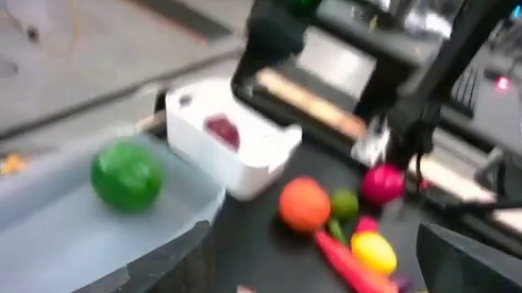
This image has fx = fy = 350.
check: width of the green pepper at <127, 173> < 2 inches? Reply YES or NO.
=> NO
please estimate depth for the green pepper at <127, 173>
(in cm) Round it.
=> about 42 centimetres
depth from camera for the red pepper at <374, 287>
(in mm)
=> about 454 millimetres
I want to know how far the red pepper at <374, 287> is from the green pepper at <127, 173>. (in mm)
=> about 347 millimetres
